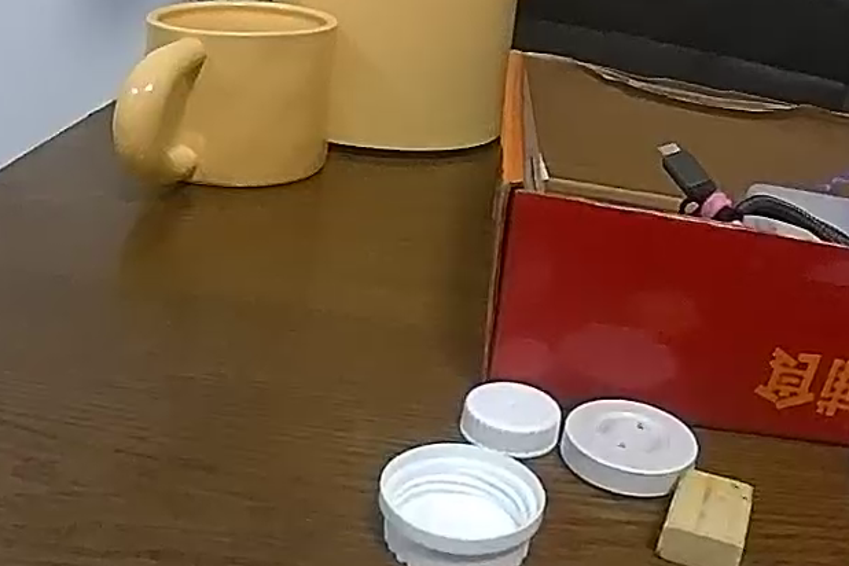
1. To slide the yellow mug away from the white bottle cap at (621, 445), which way do I push it, left or right, from the camera's view?
A) left
B) right
A)
2. Suppose a bug flipped the camera feed horizontally. Would the beige block at (705, 526) then show up to the left or right of the yellow mug?
A) right
B) left
B)
3. Someone ordered these by distance from the lens, farthest first: the beige block at (705, 526), then the yellow mug. Is that wrong or correct?
A) wrong
B) correct
A)
4. Were the two exactly the same model, which would appear bigger in this gripper's view, the yellow mug or the white bottle cap at (621, 445)?
A) the white bottle cap
B) the yellow mug
A)
5. False or true: the white bottle cap at (621, 445) is not larger than the yellow mug in real life?
A) true
B) false
A)
6. Suppose the beige block at (705, 526) gets bumped rightward in the photo. Does that move it toward the centre?
A) no
B) yes
A)
